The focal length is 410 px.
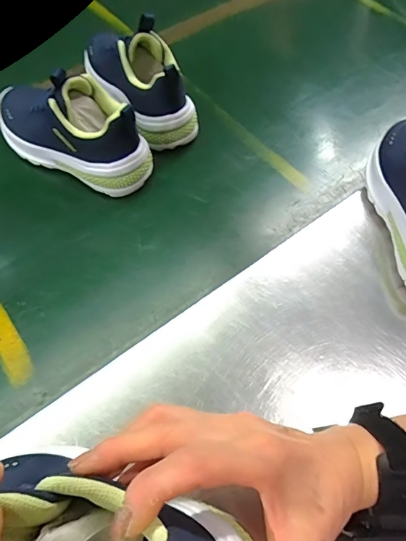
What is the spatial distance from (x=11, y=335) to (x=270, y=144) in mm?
355

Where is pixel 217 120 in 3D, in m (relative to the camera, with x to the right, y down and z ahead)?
(0.019, -0.187, 0.517)

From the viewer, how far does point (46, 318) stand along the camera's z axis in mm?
388

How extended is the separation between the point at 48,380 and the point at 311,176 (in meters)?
0.351

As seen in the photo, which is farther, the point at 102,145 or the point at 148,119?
the point at 148,119

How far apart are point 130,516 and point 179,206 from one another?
334 mm

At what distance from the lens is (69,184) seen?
0.467 metres

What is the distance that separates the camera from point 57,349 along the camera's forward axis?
0.373 m

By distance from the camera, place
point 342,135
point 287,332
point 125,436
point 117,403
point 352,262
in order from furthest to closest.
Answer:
point 342,135 > point 352,262 > point 287,332 > point 117,403 > point 125,436

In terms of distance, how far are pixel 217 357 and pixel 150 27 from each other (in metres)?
0.344

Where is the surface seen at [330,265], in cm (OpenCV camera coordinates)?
(11.8, -0.5, 38.2)

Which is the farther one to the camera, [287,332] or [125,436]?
[287,332]

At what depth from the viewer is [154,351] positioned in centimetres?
34.6

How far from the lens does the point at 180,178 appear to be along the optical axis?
1.565 ft

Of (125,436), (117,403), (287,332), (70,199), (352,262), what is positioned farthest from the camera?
(70,199)

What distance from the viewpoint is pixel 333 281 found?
0.372 meters

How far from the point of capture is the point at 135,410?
314 mm

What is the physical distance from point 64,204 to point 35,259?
0.240ft

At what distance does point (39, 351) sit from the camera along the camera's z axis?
1.219ft

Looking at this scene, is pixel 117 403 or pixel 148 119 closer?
pixel 117 403

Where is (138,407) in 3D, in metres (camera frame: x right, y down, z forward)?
(-0.049, 0.104, 0.314)

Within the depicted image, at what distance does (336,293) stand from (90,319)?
225mm

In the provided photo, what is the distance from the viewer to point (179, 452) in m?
0.184
